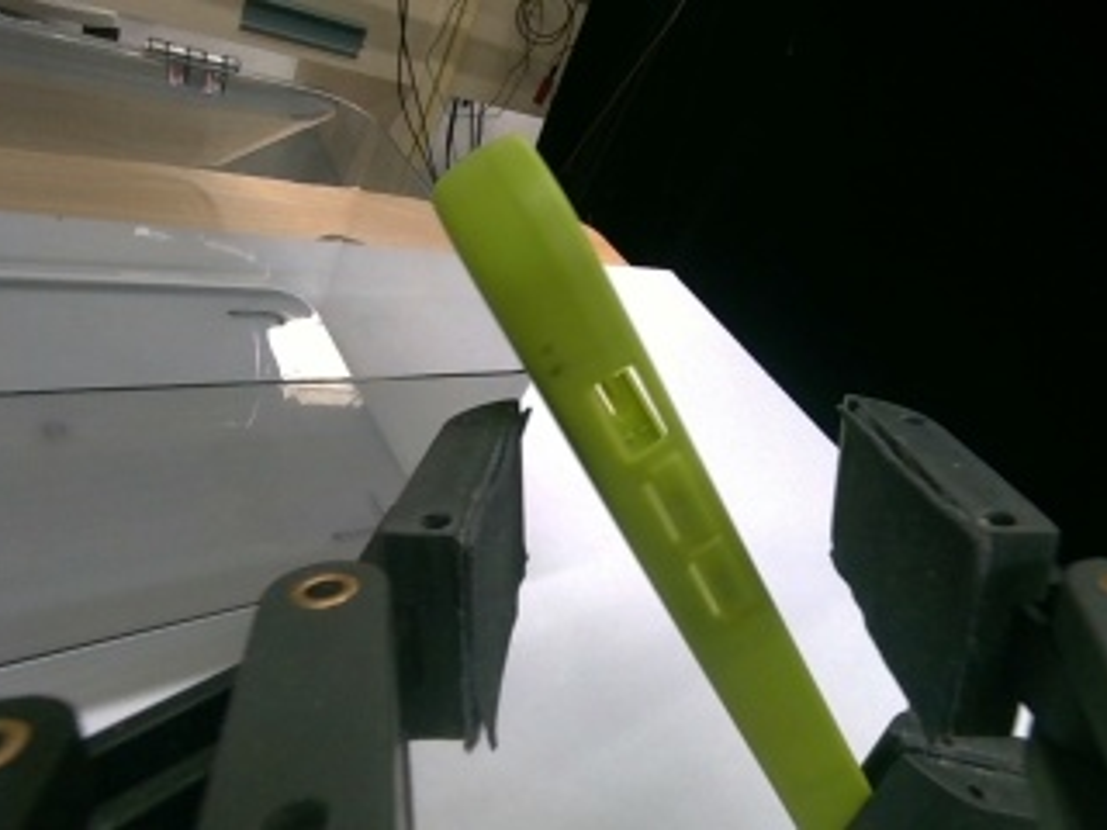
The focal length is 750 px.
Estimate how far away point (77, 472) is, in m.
0.16
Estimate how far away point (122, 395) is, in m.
0.15
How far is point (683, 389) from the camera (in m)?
0.46
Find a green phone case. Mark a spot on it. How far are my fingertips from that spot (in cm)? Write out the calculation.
Where the fingertips would meet: pixel (671, 463), depth ≈ 11.4 cm
Green phone case: pixel (506, 212), depth ≈ 10.1 cm
Ahead = object depth - fingertip depth = 10.1 - 11.4 = -1.3 cm
Right of the fingertips ≈ -2.3 cm
Down from the fingertips ≈ -3.5 cm
Distance = sqrt(ahead^2 + right^2 + down^2) = sqrt((-1.3)^2 + (-2.3)^2 + (-3.5)^2) = 4.4 cm
